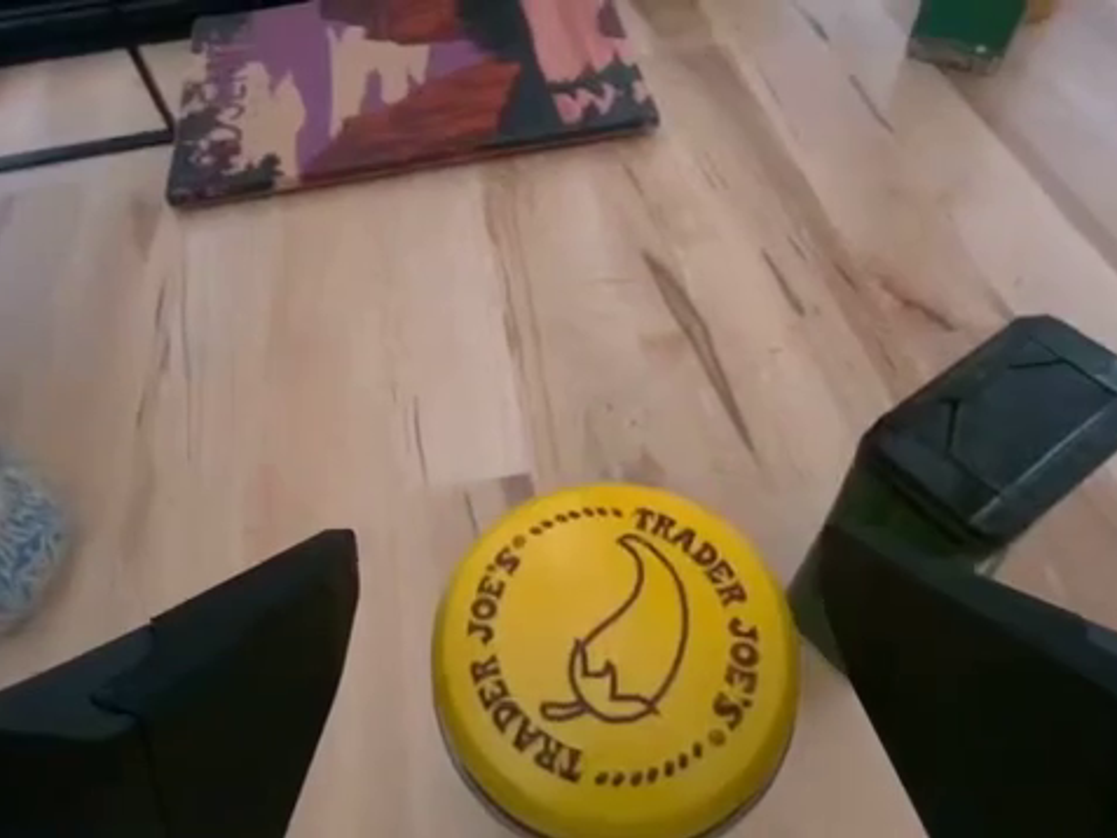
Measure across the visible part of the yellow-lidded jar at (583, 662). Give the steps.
Real size ≈ 4.5 cm
Edges: (434, 662), (797, 662)
Size in pixels = 797 − 434 = 363 px
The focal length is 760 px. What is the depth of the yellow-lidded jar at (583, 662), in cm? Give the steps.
Distance = focal length × real size / size in pixels = 760 × 4.5 / 363 = 9.4 cm
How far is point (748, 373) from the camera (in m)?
0.257
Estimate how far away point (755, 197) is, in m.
0.309
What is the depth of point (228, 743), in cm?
7.2
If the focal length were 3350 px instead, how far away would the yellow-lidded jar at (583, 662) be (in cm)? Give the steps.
Distance = focal length × real size / size in pixels = 3350 × 4.5 / 363 = 41.5 cm
